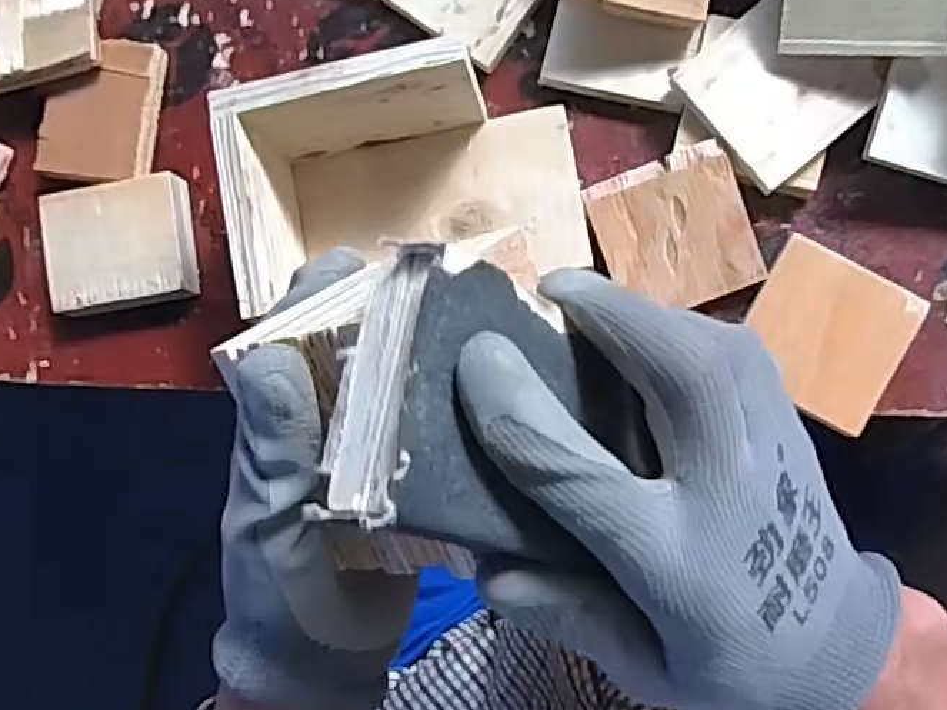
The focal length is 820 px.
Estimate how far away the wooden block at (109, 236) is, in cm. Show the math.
Endpoints: (43, 257), (193, 232)
Real span ≈ 9.9 cm
Span in pixels = sqrt((193 - 43)^2 + (257 - 232)^2) = 152 px
Distance from the camera = focal length * real span / span in pixels = 820 * 9.9 / 152 = 53.4 cm
